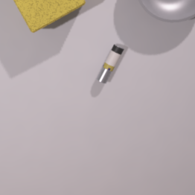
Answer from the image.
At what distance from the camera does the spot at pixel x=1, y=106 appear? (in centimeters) Looks like 40 cm.
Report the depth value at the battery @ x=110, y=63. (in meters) Depth: 0.38 m.
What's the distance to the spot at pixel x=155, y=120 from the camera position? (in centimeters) 43 cm from the camera.
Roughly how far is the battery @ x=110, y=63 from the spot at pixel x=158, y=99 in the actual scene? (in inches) approx 4 in
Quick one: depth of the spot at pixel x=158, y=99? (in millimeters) It's 416 mm away.
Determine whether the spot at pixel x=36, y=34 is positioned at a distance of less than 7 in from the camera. No
